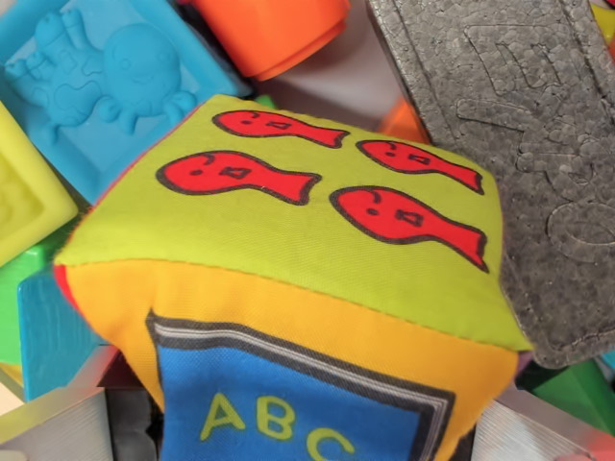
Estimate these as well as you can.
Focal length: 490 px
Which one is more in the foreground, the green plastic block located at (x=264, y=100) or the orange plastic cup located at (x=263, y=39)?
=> the orange plastic cup
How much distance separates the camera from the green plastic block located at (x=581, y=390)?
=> 18.2cm
